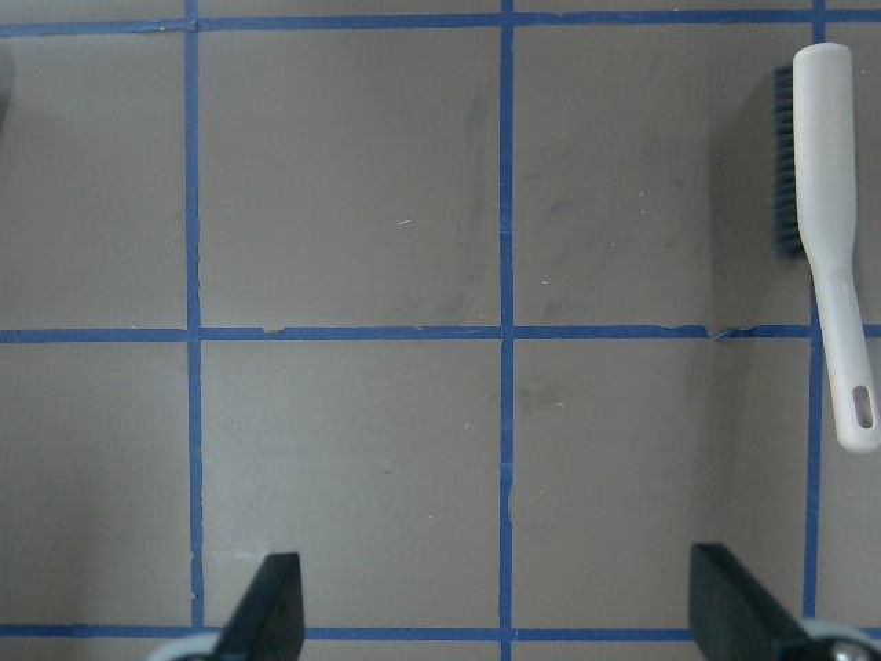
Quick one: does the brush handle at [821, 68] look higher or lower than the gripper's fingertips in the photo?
The brush handle at [821, 68] is higher in the photo.

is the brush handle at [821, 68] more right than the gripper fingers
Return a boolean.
True

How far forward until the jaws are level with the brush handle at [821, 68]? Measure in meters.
0.295m from the fingertips.

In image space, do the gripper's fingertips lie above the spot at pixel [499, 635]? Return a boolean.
True.

